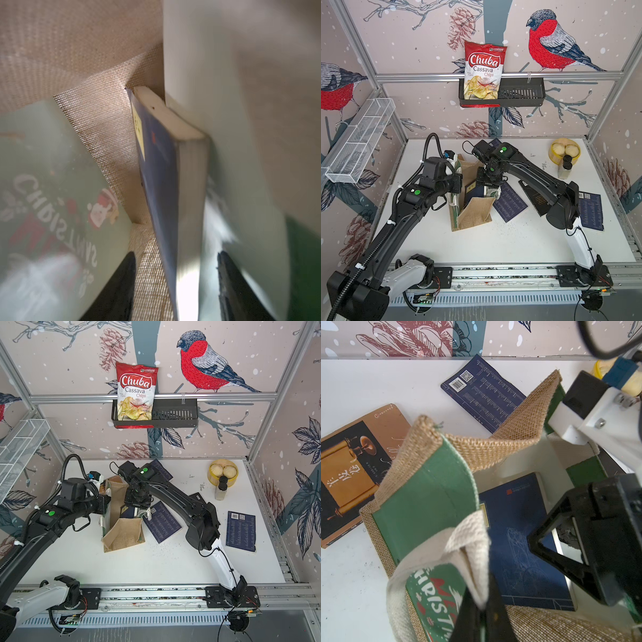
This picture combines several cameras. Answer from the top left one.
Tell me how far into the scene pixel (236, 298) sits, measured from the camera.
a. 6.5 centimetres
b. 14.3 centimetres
a
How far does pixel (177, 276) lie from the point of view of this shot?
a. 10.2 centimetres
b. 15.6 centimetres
a
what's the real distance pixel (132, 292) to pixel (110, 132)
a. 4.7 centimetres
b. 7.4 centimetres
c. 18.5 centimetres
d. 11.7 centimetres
c
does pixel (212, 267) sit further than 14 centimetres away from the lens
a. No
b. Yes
a
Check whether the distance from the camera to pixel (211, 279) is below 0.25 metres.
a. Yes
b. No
a
